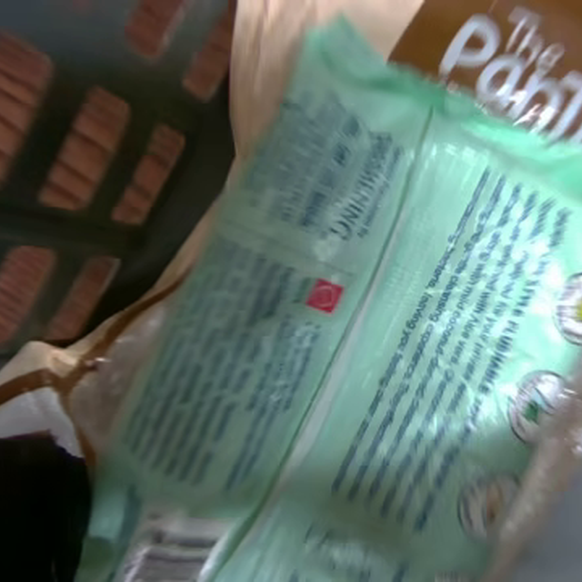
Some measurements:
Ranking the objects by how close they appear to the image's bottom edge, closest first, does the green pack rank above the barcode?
No.
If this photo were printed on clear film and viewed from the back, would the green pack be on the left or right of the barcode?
Left.
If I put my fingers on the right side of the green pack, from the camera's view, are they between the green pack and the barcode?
No.
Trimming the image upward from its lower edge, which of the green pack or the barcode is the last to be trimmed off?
The green pack.
